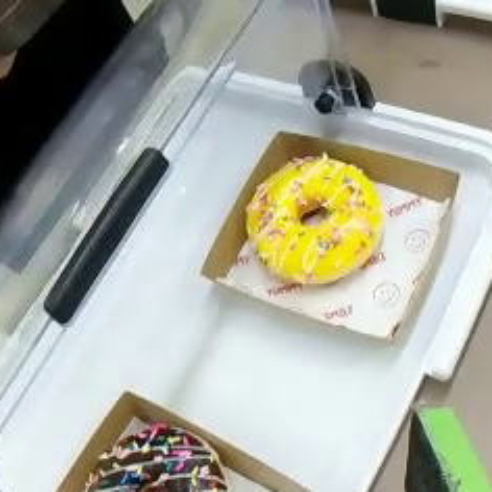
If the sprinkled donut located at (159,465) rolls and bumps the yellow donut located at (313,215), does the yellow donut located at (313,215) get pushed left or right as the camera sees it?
right
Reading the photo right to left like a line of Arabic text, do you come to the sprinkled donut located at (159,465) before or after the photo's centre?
after
